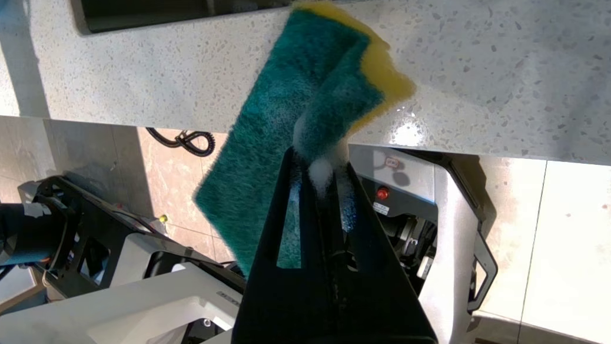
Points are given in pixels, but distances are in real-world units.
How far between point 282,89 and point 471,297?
39.89 inches

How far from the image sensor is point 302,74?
0.112 metres

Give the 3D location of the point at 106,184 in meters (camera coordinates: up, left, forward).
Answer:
(-0.064, 1.071, 1.974)

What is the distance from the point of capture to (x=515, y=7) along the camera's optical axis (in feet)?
0.699

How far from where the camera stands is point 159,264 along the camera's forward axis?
1.558 ft

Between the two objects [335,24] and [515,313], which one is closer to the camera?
[335,24]

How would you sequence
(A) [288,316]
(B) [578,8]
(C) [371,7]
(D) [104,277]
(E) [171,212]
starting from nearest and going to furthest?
(A) [288,316] → (B) [578,8] → (C) [371,7] → (D) [104,277] → (E) [171,212]

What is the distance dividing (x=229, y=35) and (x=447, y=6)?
0.165 meters

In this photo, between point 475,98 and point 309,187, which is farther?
point 475,98

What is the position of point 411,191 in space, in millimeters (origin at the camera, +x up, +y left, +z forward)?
(-46, -247, 916)

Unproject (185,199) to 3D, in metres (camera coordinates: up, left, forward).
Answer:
(-0.122, 0.540, 1.675)

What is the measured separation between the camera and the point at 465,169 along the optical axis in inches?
41.11

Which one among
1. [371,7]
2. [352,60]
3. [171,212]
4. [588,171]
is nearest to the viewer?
[352,60]

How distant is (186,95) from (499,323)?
1165 mm

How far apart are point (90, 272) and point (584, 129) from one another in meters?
0.580

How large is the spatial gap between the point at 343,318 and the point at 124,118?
1.324 ft

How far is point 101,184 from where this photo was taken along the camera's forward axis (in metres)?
2.001

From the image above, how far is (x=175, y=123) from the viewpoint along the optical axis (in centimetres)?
37.1

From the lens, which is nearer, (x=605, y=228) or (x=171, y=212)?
(x=605, y=228)

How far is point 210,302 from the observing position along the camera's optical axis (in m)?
0.408

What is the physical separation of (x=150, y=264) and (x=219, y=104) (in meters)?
0.255

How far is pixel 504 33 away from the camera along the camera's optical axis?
8.65 inches

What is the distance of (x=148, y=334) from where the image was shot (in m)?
0.351
